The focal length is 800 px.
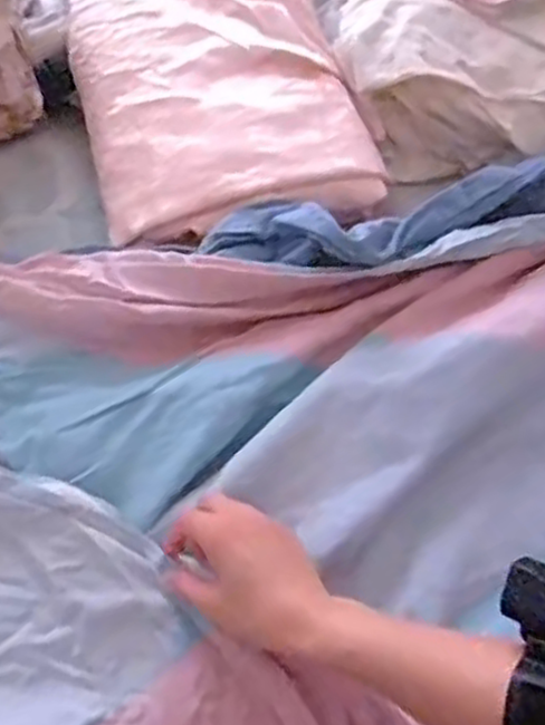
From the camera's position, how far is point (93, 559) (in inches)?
23.77

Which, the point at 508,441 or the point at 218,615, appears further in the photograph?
the point at 508,441

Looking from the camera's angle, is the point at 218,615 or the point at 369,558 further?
the point at 369,558

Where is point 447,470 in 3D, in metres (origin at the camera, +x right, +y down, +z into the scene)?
(0.147, 0.088, 0.698)

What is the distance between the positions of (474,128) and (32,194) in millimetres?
459

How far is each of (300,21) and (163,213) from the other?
0.973 feet

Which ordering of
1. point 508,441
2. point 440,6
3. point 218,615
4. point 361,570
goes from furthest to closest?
point 440,6 → point 508,441 → point 361,570 → point 218,615

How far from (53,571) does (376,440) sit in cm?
27.5

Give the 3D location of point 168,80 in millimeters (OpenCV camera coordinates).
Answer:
(-111, -300, 816)

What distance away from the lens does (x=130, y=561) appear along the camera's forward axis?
613mm

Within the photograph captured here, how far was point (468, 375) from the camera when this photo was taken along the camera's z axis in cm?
72.7

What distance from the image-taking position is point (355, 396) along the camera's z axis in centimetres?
68.6

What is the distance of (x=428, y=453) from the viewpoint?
697 millimetres

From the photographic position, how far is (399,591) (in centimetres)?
65.9

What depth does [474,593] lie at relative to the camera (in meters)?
0.671

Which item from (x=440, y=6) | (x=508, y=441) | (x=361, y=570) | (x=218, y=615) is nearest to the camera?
(x=218, y=615)

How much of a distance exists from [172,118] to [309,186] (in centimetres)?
15.6

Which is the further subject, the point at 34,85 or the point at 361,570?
the point at 34,85

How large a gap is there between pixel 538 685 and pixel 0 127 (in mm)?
722

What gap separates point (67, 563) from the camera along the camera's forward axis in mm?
607

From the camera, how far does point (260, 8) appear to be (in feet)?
2.836

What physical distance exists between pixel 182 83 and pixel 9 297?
31.1 cm

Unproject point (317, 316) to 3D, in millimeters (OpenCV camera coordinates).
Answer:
(42, -46, 756)
